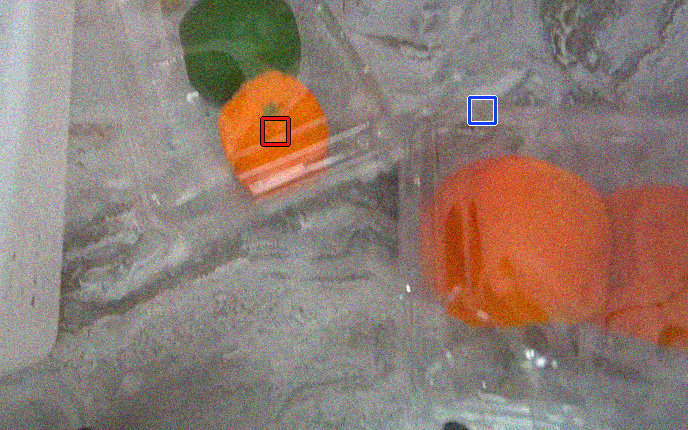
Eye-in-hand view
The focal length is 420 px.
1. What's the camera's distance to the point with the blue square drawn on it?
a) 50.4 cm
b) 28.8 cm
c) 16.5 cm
b
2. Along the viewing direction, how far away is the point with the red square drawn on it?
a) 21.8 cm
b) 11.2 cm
a
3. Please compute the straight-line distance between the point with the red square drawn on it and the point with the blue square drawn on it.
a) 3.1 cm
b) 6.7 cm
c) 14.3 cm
c
